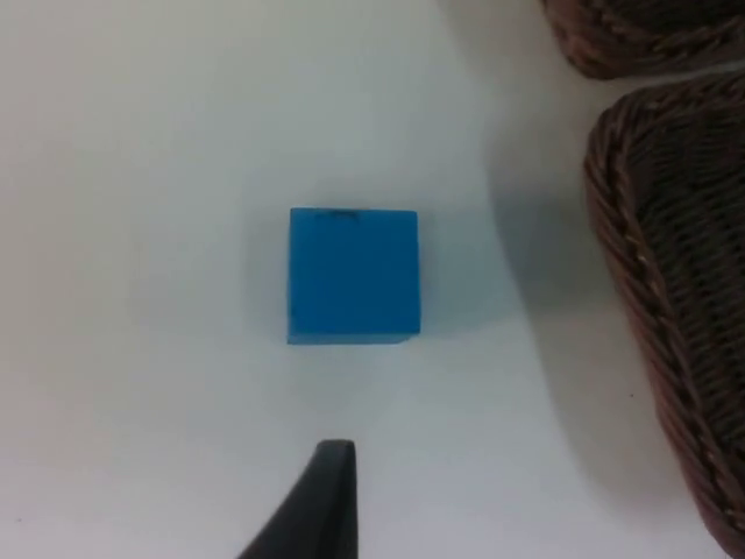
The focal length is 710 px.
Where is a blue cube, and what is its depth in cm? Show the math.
Position in the image: (353, 256)
Opposite edges: (289, 276), (418, 276)
Span in pixels = 418 − 289 = 129 px
Physical span ≈ 4.9 cm
Depth = focal length × physical span ÷ span in pixels = 710 × 4.9 ÷ 129 = 27.0 cm
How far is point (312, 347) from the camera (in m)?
0.311
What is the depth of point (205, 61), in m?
0.330
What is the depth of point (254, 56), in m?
0.334
